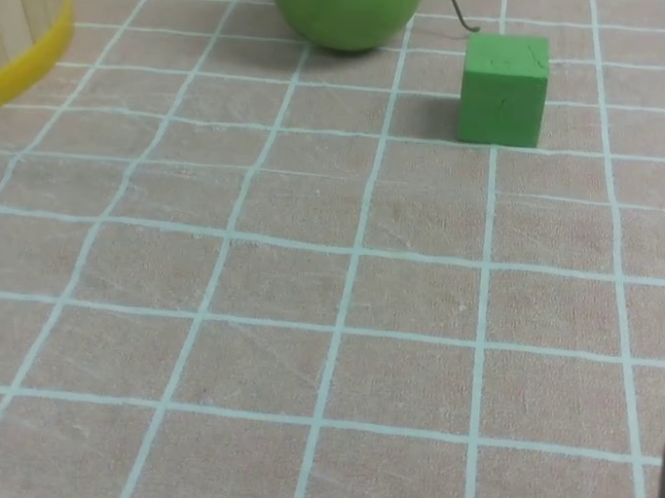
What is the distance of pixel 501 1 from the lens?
477 millimetres

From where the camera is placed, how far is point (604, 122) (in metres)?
0.39

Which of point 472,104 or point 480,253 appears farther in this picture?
point 472,104

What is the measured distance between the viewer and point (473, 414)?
0.27m

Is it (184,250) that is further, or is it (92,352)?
(184,250)

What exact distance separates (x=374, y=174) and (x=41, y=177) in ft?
0.45

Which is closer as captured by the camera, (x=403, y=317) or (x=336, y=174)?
(x=403, y=317)

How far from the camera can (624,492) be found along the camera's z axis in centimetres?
25.0

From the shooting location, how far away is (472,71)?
1.186 feet

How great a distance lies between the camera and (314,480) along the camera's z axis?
257mm

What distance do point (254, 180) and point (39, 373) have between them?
119mm

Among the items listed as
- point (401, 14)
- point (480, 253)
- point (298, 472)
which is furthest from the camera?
point (401, 14)

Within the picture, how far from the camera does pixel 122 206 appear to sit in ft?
1.16

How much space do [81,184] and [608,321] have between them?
21.4cm

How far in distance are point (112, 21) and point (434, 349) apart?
273 millimetres

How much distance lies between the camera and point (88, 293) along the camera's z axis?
1.044 ft

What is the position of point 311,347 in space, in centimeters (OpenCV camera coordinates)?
(-0.7, 3.3, 29.6)

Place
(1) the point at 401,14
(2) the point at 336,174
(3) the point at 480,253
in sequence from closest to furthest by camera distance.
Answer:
(3) the point at 480,253 < (2) the point at 336,174 < (1) the point at 401,14

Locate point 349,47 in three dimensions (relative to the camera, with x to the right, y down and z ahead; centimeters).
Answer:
(0.8, -9.7, 42.7)

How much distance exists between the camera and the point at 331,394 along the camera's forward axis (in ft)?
0.92

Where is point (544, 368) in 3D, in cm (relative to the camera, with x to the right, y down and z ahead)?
(6.9, 3.9, 28.5)

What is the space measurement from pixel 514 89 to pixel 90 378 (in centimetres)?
20.2

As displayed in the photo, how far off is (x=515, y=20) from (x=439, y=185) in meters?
0.15
